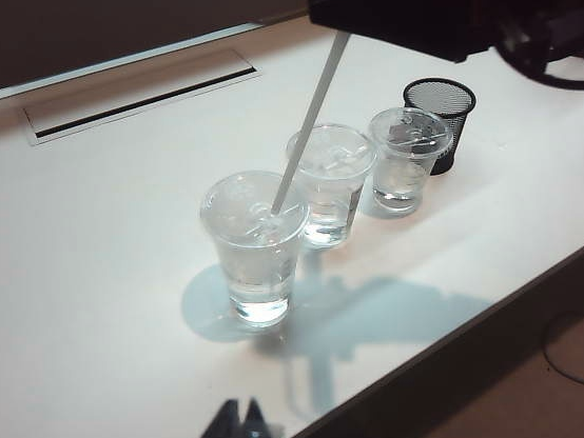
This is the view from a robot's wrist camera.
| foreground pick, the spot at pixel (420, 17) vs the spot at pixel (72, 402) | The spot at pixel (420, 17). |
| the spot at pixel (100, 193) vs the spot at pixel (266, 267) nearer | The spot at pixel (266, 267). |
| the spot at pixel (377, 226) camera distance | 600 mm. |
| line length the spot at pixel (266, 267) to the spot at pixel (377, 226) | 229 mm. |
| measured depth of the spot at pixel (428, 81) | 656 mm. |
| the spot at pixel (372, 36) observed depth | 269 mm. |
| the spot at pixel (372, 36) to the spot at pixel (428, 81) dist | 421 mm. |
